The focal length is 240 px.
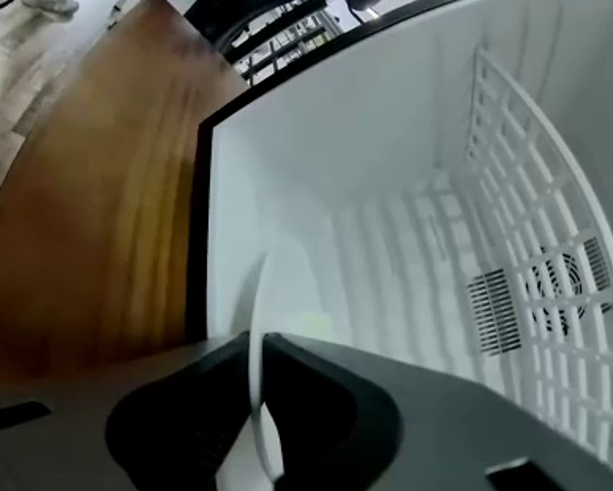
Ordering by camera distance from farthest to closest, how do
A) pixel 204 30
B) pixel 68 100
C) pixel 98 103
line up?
pixel 204 30 > pixel 98 103 > pixel 68 100

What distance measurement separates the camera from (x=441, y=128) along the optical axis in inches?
7.66

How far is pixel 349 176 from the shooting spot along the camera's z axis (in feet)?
0.825

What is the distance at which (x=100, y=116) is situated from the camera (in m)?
0.111

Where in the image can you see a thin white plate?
(258, 294)

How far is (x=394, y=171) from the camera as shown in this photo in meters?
0.250

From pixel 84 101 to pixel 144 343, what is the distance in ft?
0.551

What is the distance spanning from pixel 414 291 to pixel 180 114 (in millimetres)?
296

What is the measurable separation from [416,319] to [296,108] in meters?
0.227

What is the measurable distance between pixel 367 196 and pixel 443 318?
0.510 feet

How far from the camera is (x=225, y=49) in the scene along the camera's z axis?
0.654m

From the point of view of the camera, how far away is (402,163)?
9.40 inches

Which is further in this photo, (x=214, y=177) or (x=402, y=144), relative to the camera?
(x=402, y=144)

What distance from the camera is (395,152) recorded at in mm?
223

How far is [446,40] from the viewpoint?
0.391 feet

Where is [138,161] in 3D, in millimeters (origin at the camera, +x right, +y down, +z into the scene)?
(-121, -59, 139)

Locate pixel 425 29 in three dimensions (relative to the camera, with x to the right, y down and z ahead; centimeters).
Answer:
(8.5, -13.3, 11.3)

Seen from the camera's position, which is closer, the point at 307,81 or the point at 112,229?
the point at 112,229
